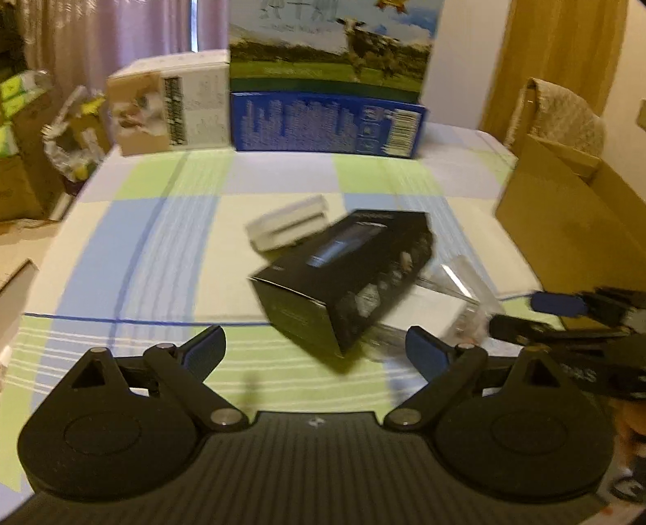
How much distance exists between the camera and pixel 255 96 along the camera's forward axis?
355 mm

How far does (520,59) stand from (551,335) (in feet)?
2.286

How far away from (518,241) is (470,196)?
0.343 feet

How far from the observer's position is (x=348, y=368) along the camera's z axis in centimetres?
21.9

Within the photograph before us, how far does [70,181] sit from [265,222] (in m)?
0.916

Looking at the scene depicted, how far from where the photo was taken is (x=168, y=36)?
932 millimetres

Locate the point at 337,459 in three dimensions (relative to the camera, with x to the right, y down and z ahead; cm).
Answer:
(0.3, 3.7, 4.9)

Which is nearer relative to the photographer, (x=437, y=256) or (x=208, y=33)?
(x=437, y=256)

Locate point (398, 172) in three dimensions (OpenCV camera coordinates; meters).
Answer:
(0.109, -0.130, 0.420)

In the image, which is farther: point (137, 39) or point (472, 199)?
point (137, 39)

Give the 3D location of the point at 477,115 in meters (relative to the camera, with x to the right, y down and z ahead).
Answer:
(0.384, -0.361, 0.627)

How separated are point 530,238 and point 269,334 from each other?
0.316 m

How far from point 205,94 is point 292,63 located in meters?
0.124

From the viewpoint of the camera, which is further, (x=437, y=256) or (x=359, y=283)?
(x=437, y=256)

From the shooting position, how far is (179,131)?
0.378m

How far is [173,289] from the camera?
0.246 meters

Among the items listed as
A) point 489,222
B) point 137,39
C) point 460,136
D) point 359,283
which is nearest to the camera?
point 359,283

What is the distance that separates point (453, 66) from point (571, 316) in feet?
2.582

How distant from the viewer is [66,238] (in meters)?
0.264

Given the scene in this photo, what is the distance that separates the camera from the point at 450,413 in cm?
5.9

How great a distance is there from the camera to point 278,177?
376 mm

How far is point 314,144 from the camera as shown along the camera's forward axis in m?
0.419

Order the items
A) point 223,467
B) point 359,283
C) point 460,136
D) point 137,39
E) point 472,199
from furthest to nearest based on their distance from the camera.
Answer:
1. point 137,39
2. point 460,136
3. point 472,199
4. point 359,283
5. point 223,467
